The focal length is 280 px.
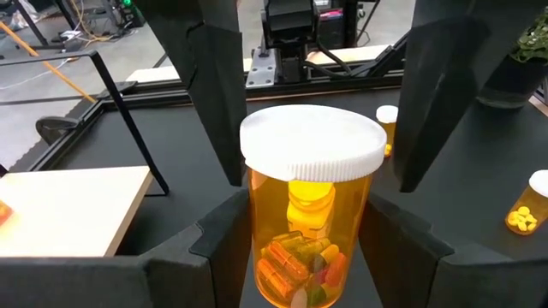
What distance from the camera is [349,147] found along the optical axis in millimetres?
75

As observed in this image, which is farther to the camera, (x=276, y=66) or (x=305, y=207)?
(x=276, y=66)

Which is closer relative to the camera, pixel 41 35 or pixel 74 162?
pixel 74 162

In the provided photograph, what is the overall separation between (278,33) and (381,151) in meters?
0.398

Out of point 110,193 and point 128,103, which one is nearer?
point 110,193

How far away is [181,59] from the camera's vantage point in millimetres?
77

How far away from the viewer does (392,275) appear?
7.6 centimetres

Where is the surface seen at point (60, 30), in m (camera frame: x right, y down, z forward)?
(-2.927, -1.716, 3.717)

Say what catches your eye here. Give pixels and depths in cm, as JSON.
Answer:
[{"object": "orange medicine bottle", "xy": [310, 213], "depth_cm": 8.0}]

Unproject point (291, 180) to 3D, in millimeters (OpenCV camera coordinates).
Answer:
(4, 6, 75)

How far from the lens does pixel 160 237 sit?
11.96 inches

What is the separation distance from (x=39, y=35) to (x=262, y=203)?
4931mm

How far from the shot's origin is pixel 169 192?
35.2cm

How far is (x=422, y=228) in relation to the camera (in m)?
0.071

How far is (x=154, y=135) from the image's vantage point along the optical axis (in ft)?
1.472

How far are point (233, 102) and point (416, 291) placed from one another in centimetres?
7.2

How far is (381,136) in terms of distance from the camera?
8.2 cm

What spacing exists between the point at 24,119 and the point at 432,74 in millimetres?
3272
